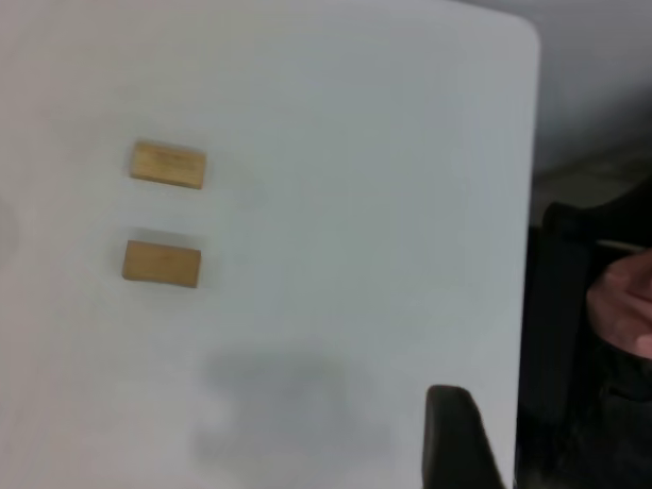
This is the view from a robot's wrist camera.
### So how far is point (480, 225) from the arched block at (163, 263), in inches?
12.1in.

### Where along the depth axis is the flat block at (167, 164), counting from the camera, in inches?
22.6in.

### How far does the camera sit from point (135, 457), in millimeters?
538mm.

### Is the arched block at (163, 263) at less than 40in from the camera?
Yes.

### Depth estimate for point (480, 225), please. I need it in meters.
0.643m.

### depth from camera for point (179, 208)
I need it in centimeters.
57.9cm.

